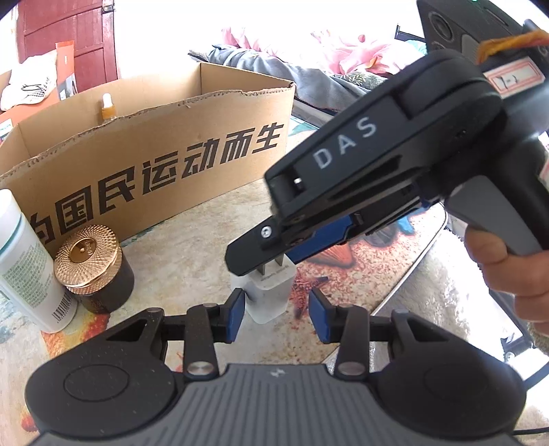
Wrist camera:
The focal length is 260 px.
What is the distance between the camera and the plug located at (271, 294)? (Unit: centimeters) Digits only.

14.8

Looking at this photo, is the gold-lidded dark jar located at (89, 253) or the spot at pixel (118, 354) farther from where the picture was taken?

gold-lidded dark jar located at (89, 253)

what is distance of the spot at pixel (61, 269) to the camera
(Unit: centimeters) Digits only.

13.2

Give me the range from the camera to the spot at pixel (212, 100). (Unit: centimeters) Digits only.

18.5

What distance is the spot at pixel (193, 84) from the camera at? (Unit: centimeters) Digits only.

35.3

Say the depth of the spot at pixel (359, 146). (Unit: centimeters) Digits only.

6.4

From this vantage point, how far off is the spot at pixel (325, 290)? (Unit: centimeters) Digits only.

19.9

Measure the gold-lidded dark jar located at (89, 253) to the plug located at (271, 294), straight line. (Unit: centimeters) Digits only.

13.0

